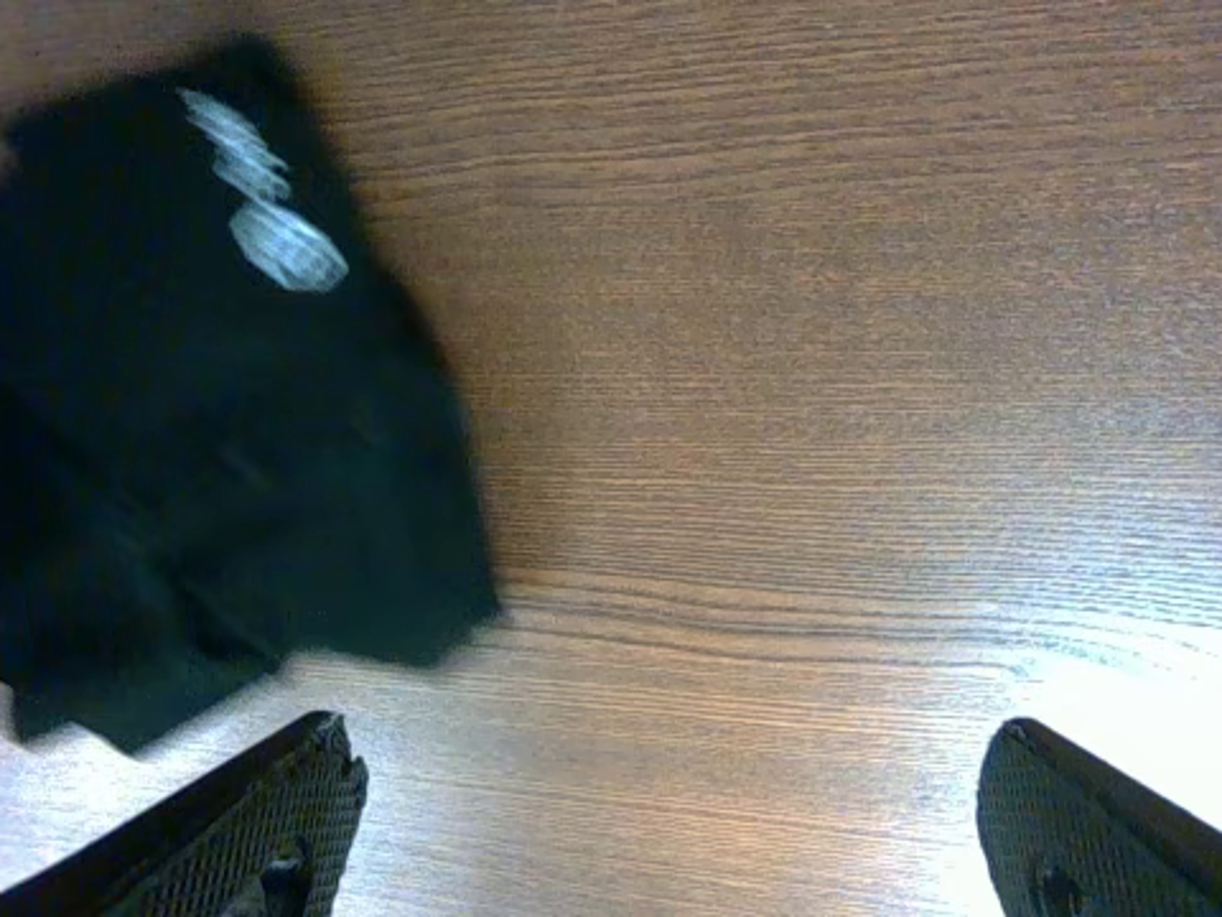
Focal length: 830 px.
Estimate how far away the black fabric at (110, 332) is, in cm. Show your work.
Real size: about 23.4 cm
Edges: (37, 112), (231, 692)
Apparent size = sqrt((231 - 37)^2 + (692 - 112)^2) = 612 px
Depth = focal length * real size / apparent size = 830 * 23.4 / 612 = 31.7 cm
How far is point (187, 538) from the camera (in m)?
0.302
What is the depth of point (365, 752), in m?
0.367
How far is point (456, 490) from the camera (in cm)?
30.9
